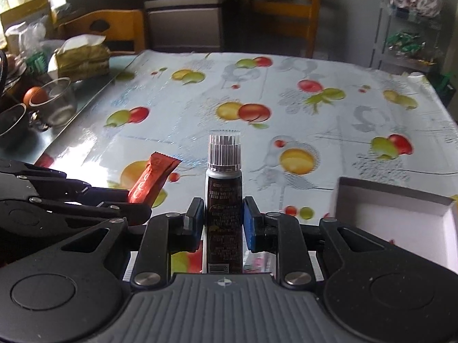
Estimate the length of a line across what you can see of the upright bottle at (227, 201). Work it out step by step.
Real size ≈ 1.9 cm
Edges: (205, 201), (242, 202)
Size in the image = √((242 - 205)² + (202 - 201)²) = 37 px
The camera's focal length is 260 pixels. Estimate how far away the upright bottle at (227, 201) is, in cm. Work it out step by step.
Distance = focal length × real size / size in the image = 260 × 1.9 / 37 = 13.4 cm
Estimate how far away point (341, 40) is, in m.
1.307
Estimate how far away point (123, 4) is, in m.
1.285
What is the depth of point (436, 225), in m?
0.256
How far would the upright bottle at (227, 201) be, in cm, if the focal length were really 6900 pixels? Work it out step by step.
Distance = focal length × real size / size in the image = 6900 × 1.9 / 37 = 354.3 cm
